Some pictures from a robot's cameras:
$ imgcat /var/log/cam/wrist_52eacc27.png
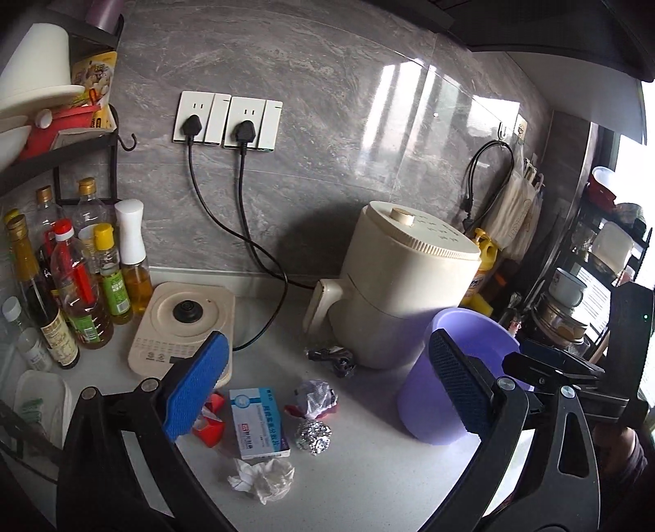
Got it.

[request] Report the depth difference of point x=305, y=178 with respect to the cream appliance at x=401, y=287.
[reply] About 10 cm.
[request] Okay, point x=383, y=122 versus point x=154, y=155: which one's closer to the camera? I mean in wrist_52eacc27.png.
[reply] Point x=154, y=155.
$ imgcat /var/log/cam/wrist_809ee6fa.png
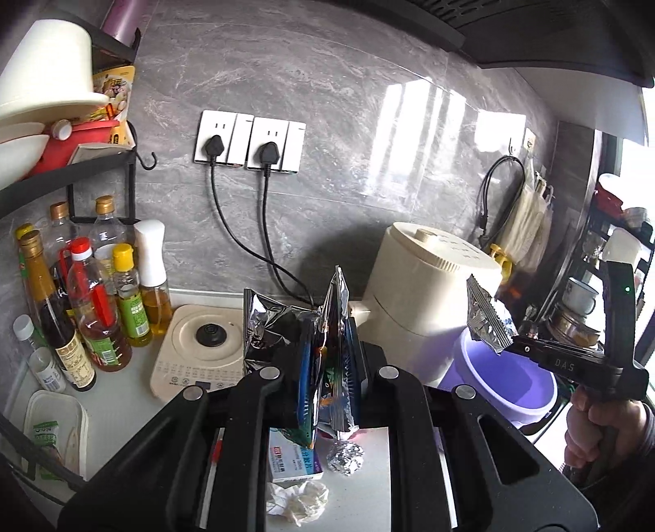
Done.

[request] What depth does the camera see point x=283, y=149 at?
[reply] About 38 cm.
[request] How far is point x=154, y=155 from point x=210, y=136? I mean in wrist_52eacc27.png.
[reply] About 11 cm.
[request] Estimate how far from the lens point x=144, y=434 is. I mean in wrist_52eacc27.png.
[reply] About 4 cm.
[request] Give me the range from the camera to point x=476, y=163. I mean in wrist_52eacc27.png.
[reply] About 52 cm.
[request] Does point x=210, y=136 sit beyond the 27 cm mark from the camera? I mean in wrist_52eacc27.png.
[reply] Yes.
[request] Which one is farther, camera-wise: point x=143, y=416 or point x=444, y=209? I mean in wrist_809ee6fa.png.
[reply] Point x=444, y=209.
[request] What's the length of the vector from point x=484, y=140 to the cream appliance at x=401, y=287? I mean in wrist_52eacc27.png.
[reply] About 49 cm.
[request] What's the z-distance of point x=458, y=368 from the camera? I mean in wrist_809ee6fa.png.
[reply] About 27 cm.
